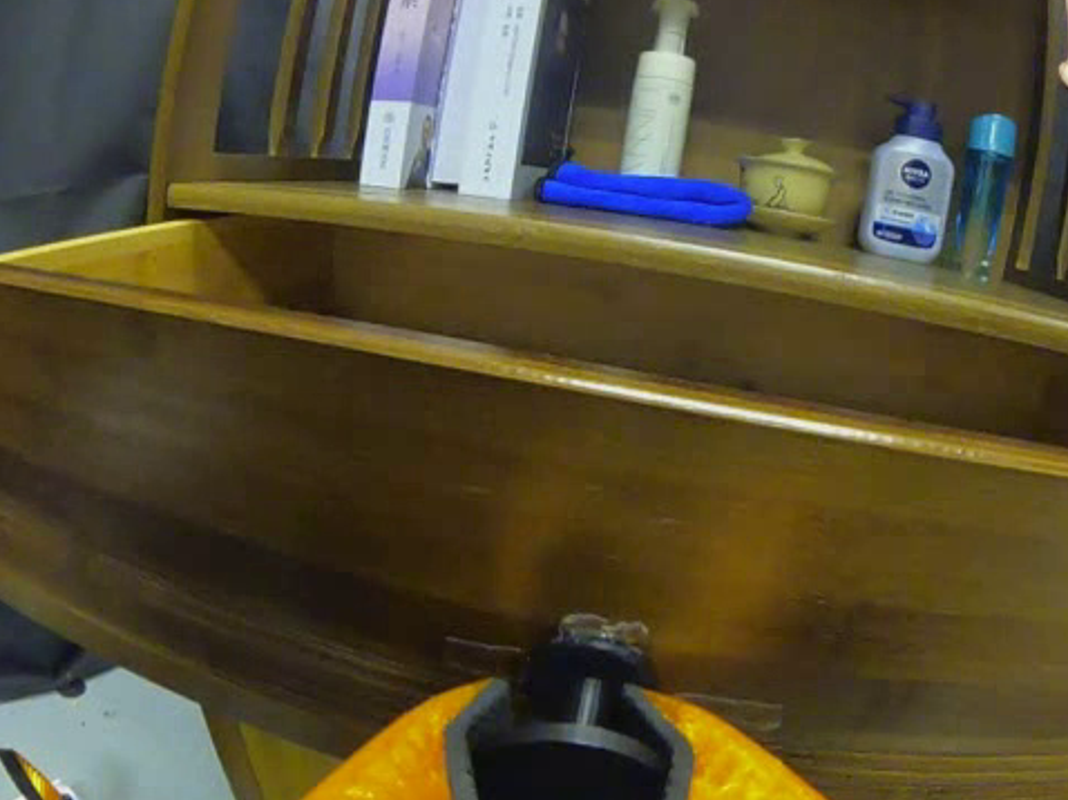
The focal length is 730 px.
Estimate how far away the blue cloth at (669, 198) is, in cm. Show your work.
Real size ≈ 13.5 cm
Opposite edges: (542, 182), (752, 210)
Apparent size = sqrt((752 - 542)^2 + (210 - 182)^2) = 212 px
Distance from the camera = focal length * real size / apparent size = 730 * 13.5 / 212 = 46.5 cm
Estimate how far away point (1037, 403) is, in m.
0.373
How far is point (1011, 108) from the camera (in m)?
0.503
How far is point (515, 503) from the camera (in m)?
0.134
